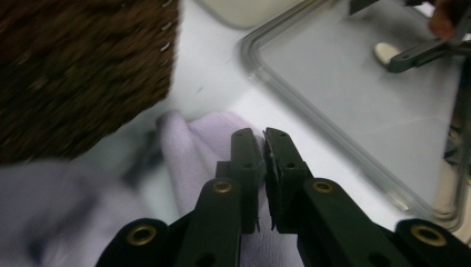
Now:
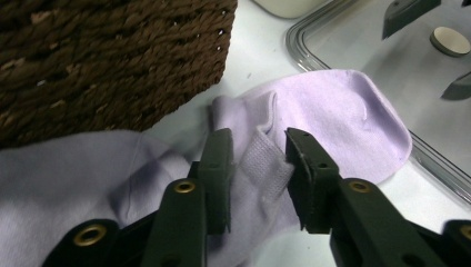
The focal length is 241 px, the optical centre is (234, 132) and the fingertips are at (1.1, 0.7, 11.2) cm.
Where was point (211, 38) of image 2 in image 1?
[154, 54]
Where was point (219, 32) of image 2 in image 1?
[162, 48]
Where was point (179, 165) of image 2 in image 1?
[121, 195]
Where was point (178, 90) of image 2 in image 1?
[116, 111]
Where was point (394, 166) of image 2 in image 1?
[339, 174]
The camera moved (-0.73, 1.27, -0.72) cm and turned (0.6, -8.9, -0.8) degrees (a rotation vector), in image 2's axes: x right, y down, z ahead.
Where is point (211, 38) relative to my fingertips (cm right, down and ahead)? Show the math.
Same point in image 1: (154, 54)
Lens distortion: small
With the camera's turn undone = (154, 54) rotated by (-0.6, 8.9, 0.8) degrees = (195, 59)
Parallax in y = 59 − 38 = 21 px
Pixels from centre = 59 − 132 = -73 px
Depth = (focal length × move down − pixels from centre × move ahead) / parallax = (241 × 1.27 − (-73) × (-0.72)) / 21 = (306.07 − 52.56) / 21 = 253.51 / 21 = 12.1 cm
Right of the camera = (x − centre x) × depth / focal length = (211 − 234) × 12.1 / 241 = -1.2 cm
Down from the camera = (y − centre y) × depth / focal length = (38 − 132) × 12.1 / 241 = -4.7 cm
Offset = (right, down, depth) − fingertips = (-1.2, -4.7, 12.1) − (1.1, 0.7, 11.2) = (-2.3, -5.4, 0.9) cm
Between the fingers? no
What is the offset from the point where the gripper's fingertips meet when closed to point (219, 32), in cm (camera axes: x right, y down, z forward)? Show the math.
Same point in image 1: (162, 48)
Lens distortion: small
With the camera's turn undone = (162, 48) rotated by (-0.6, 8.9, 0.8) degrees = (203, 53)
Parallax in y = 53 − 32 = 21 px
Pixels from centre = 53 − 132 = -79 px
Depth = (focal length × move down − pixels from centre × move ahead) / parallax = (241 × 1.27 − (-79) × (-0.72)) / 21 = (306.07 − 56.88) / 21 = 249.19 / 21 = 11.9 cm
Right of the camera = (x − centre x) × depth / focal length = (219 − 234) × 11.9 / 241 = -0.7 cm
Down from the camera = (y − centre y) × depth / focal length = (32 − 132) × 11.9 / 241 = -4.9 cm
Offset = (right, down, depth) − fingertips = (-0.7, -4.9, 11.9) − (1.1, 0.7, 11.2) = (-1.8, -5.6, 0.7) cm
Between the fingers? no
